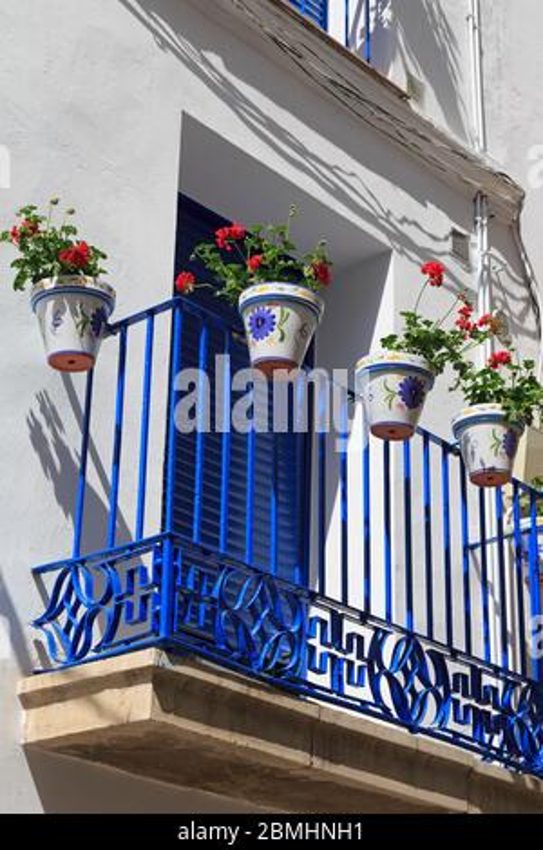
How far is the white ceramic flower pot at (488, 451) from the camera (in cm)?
768.0
